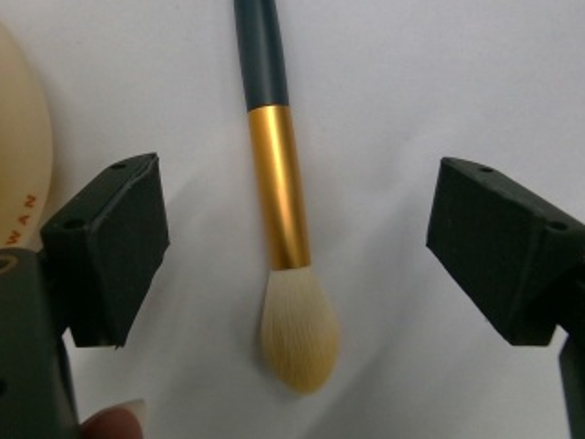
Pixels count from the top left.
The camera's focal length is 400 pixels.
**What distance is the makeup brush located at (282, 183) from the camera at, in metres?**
Its depth is about 0.115 meters.

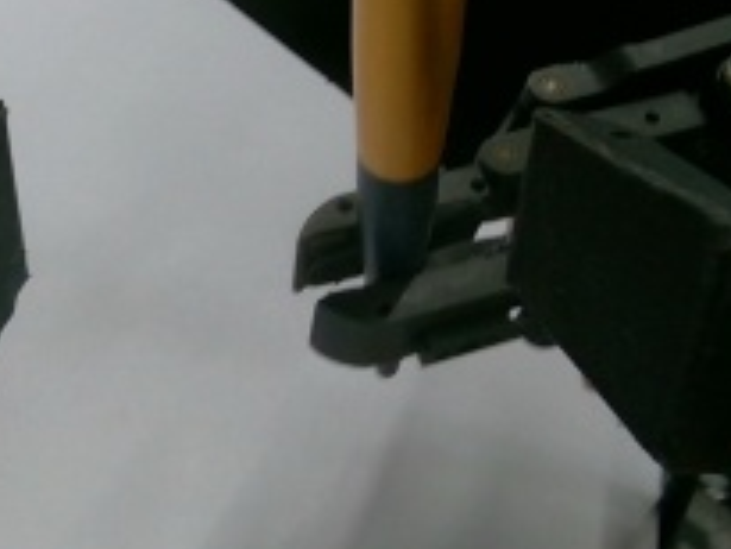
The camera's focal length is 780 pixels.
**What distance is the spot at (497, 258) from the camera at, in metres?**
Its depth is about 0.154 meters.

